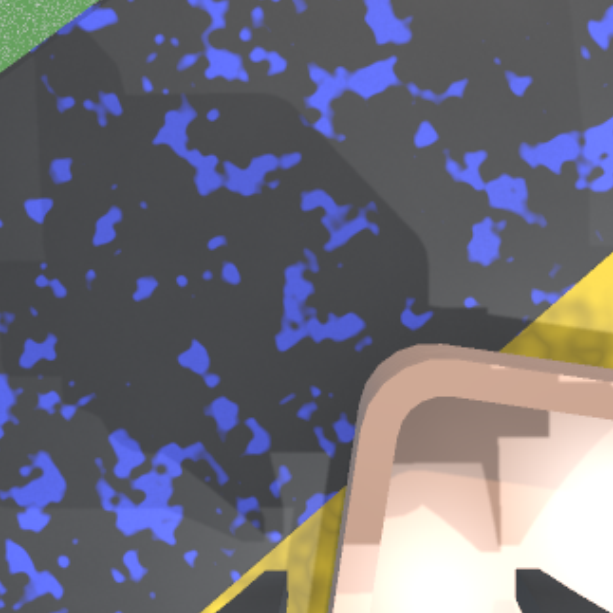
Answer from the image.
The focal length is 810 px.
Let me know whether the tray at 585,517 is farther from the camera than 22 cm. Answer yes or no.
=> No
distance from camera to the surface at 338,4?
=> 15.8 cm
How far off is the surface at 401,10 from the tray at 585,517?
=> 10.7 cm
